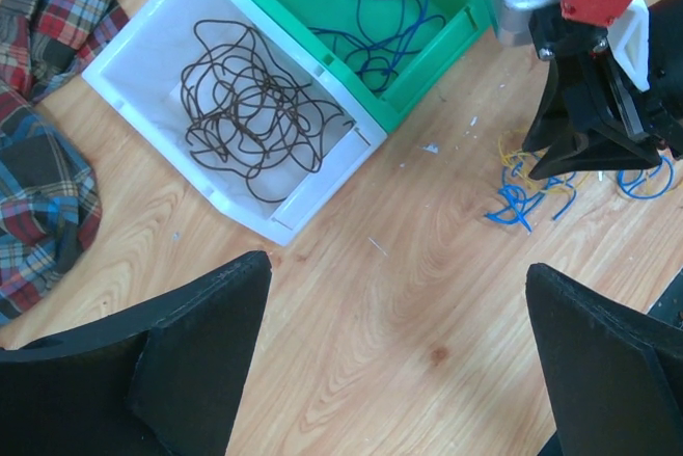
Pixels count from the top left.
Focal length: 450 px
The side of the image the plaid cloth at (25,200) must move toward to reach the white bin at (135,71) is the right.
Sliding the plaid cloth at (25,200) over to the white bin at (135,71) would move it in the image in this vertical direction: up.
